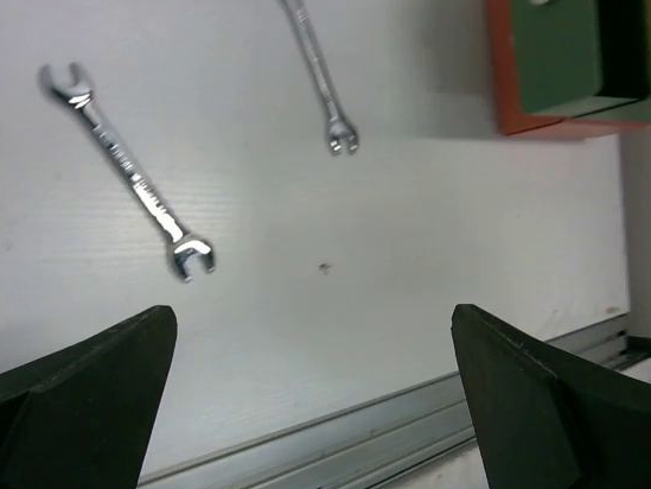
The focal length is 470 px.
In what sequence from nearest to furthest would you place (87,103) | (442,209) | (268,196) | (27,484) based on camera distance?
(27,484)
(87,103)
(268,196)
(442,209)

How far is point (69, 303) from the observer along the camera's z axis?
26.4cm

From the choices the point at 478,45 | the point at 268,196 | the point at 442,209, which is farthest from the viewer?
the point at 478,45

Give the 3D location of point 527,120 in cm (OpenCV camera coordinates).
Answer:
(20.8, -12.8, 47.9)

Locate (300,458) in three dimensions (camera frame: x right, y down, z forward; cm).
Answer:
(-1.9, 16.3, 34.6)

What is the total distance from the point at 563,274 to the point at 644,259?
252 mm

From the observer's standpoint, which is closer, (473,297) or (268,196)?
(268,196)

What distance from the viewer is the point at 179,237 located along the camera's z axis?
0.30 m

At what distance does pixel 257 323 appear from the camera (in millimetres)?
331

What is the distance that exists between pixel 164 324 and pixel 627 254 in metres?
0.81

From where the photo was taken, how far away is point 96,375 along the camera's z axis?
10.0 centimetres

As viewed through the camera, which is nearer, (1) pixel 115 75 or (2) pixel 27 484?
(2) pixel 27 484

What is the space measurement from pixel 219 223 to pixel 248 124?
0.08 m

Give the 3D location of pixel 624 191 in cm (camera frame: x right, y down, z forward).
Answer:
(48.3, -8.5, 74.0)

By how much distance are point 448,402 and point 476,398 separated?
34.4 centimetres

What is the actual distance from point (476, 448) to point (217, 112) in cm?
39.7

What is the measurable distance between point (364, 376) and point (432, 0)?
1.194ft

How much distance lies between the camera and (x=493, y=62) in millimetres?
505

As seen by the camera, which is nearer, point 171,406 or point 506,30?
point 171,406

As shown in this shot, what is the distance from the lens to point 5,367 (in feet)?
0.80

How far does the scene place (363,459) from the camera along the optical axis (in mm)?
379

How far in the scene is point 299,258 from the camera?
35.4cm

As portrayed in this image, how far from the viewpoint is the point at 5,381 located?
0.285 feet
